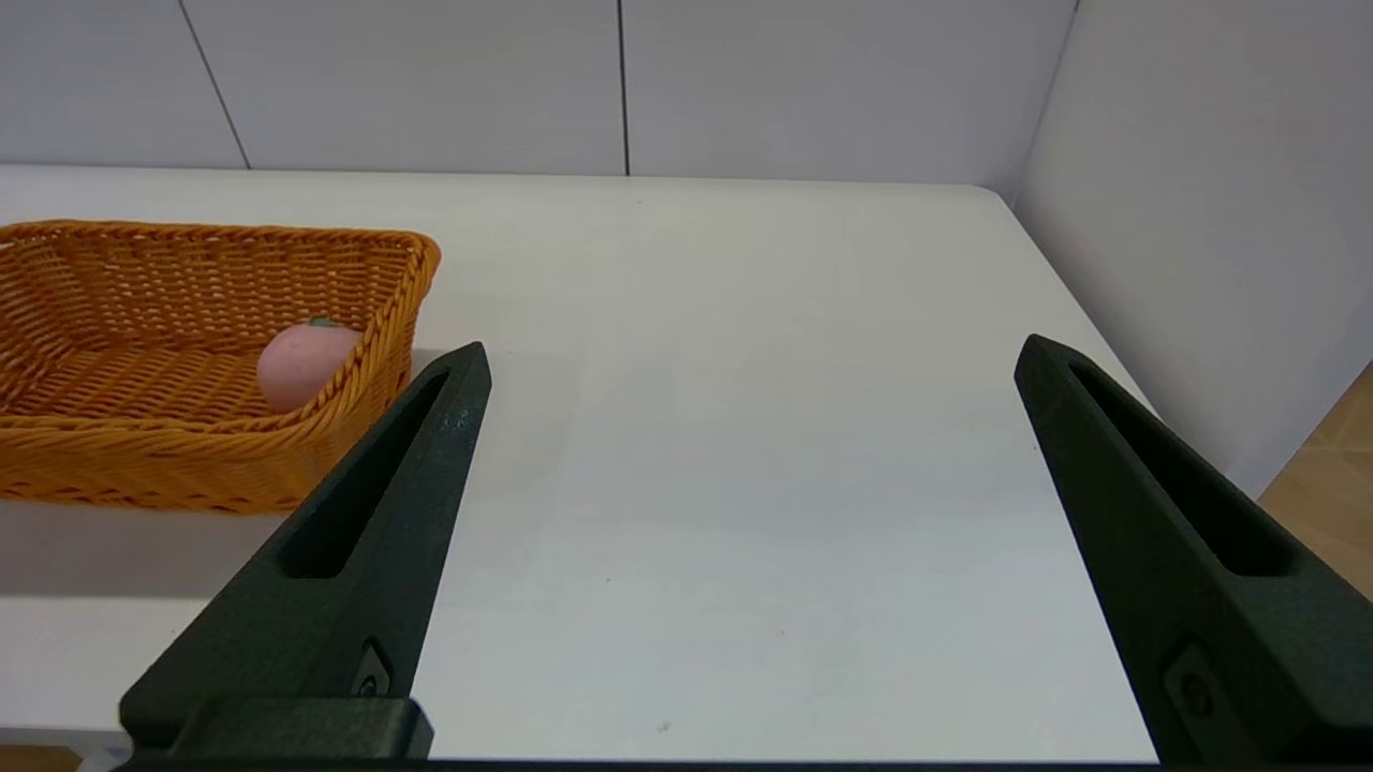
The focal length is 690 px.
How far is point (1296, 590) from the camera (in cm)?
7.2
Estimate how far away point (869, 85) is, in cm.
61.3
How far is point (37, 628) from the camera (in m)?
0.280
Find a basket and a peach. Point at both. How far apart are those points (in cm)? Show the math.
Basket: pixel (215, 472), depth ≈ 28.4 cm
Peach: pixel (305, 365), depth ≈ 36.1 cm
Difference in the image plane ≈ 4.7 cm
Depth difference = 36.1 - 28.4 = 7.7 cm
Straight-line distance = √(difference in the image plane² + depth difference²) = √(4.7² + 7.7²) = 9.0 cm
